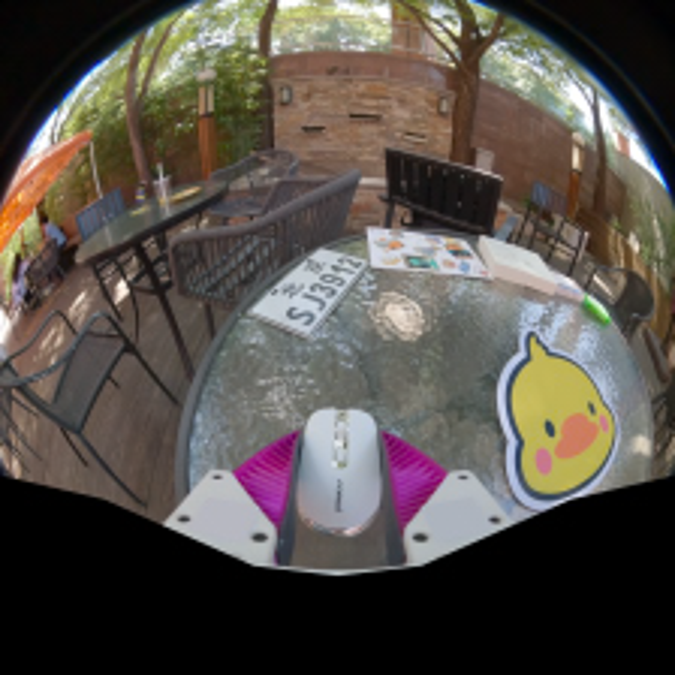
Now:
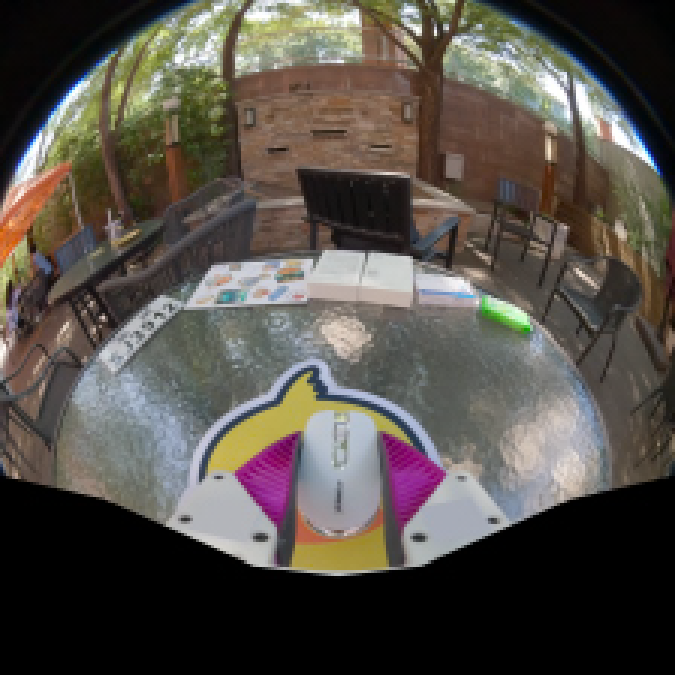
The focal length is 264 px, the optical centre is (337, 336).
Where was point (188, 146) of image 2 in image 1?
[221, 118]
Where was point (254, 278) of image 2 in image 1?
[427, 248]
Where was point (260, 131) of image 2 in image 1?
[296, 109]
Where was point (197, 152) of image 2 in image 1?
[230, 124]
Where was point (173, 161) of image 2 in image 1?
[206, 131]
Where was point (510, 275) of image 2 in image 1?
hidden
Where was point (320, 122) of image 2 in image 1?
[358, 106]
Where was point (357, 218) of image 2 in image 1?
[444, 206]
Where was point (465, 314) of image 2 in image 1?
[578, 305]
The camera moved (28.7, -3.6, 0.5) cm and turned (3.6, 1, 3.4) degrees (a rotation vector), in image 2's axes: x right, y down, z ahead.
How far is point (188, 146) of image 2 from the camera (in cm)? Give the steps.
Match in image 1: (221, 118)
Lens distortion: too large to triangulate
Estimated depth ~ 217.4 cm
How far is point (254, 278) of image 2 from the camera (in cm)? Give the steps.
Match in image 1: (427, 248)
Lens distortion: too large to triangulate
Estimated depth ~ 43.7 cm
